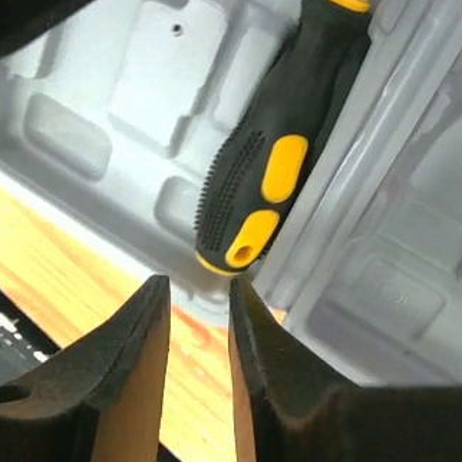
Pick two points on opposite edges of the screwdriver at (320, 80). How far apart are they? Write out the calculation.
Physical size: about 2.0 cm
Opposite edges: (277, 57), (346, 95)
Apparent size = sqrt((346 - 277)^2 + (95 - 57)^2) = 79 px
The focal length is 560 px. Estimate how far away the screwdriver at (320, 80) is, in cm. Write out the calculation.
Depth = focal length * physical size / apparent size = 560 * 2.0 / 79 = 14.2 cm
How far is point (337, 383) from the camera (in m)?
0.080
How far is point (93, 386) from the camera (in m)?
0.079
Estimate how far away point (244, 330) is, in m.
0.109
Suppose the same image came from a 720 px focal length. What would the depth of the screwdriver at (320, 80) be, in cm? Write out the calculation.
Depth = focal length * physical size / apparent size = 720 * 2.0 / 79 = 18.2 cm
